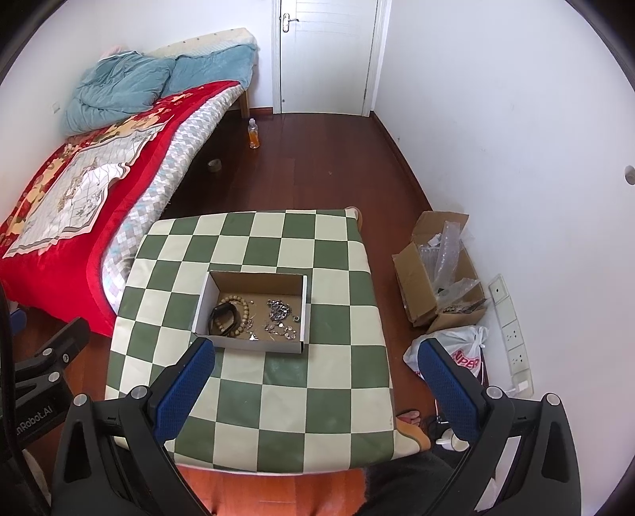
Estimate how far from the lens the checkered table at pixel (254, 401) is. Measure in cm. Looks like 36.4cm.
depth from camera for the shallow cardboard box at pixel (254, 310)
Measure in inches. Depth: 18.0in.
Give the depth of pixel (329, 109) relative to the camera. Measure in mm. 2023mm, roughly.
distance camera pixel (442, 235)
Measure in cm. The depth is 89.6cm.
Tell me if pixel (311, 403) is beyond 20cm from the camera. Yes
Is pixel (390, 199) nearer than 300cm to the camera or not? Yes
